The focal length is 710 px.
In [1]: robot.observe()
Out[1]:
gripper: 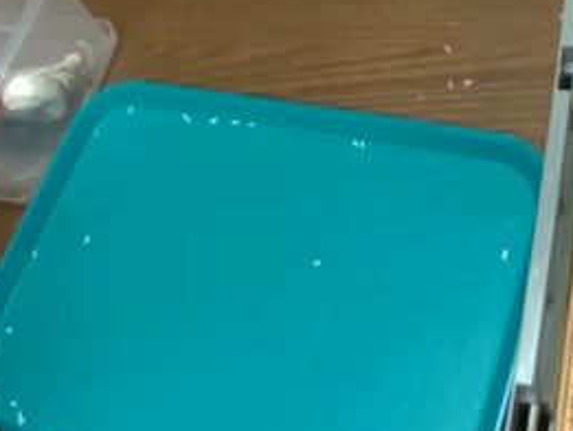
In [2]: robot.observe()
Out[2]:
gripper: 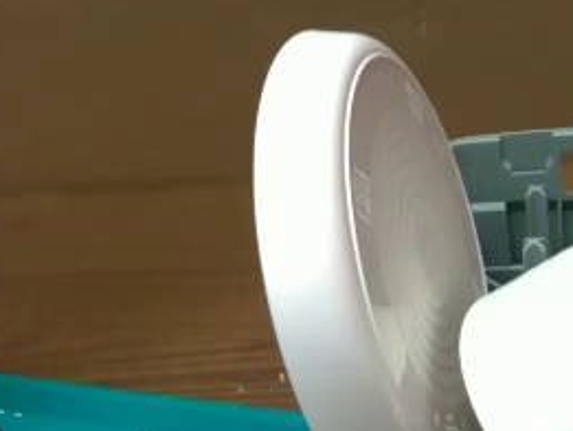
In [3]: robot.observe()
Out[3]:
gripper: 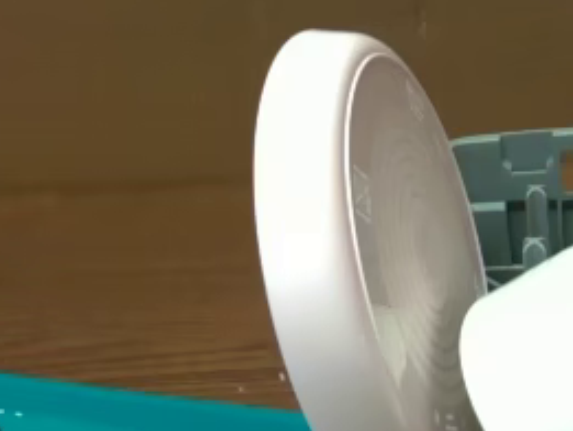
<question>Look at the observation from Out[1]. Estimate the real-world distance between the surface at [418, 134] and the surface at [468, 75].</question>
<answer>That's roughly 6.4 cm.</answer>
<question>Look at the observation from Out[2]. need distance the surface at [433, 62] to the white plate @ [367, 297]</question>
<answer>Somewhere around 43.6 cm.</answer>
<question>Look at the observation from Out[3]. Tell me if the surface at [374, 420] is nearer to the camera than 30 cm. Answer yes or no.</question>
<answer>Yes</answer>
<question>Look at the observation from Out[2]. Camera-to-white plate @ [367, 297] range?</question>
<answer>The depth is 19.7 cm.</answer>
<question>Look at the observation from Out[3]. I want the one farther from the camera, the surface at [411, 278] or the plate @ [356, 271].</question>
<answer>That would be the surface at [411, 278].</answer>
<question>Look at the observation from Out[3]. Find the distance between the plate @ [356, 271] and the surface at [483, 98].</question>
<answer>~43.7 cm</answer>
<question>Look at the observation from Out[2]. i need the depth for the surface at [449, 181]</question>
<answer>It's 31.1 cm away.</answer>
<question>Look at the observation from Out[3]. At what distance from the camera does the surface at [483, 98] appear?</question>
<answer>That's 59.1 cm.</answer>
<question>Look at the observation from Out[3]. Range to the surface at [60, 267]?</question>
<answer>Roughly 62.3 cm from the viewpoint.</answer>
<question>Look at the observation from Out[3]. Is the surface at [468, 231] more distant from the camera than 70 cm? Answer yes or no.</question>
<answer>No</answer>
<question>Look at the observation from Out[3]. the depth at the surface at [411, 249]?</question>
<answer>It's about 25.0 cm away.</answer>
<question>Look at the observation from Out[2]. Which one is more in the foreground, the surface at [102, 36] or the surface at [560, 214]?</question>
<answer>The surface at [560, 214] is closer to the camera.</answer>
